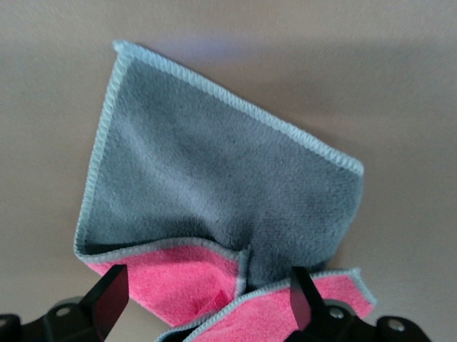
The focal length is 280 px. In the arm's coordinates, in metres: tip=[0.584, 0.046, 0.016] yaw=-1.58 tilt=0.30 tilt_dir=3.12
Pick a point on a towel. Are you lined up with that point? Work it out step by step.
Towel: at (191, 162)
Spot straight below the gripper: (212, 263)
Error right in the picture ≈ -0.011 m
Error up in the picture ≈ 0.066 m
Picture right, in the arm's axes = (cos(yaw), sin(yaw)) = (cos(-1.58), sin(-1.58)) = (-0.009, -1.000)
Picture up, in the arm's axes = (-sin(yaw), cos(yaw)) = (1.000, -0.009)
Move = error right × picture right + error up × picture up = -0.011 × (-0.009, -1.000) + 0.066 × (1.000, -0.009) = (0.066, 0.010) m
New position = tip + move = (0.584, 0.046) + (0.066, 0.010) = (0.650, 0.056) m
Length of the move = √(0.066² + 0.010²) = 0.067 m
Lined up (within 0.02 m)? 0.067 ≥ 0.02, so no
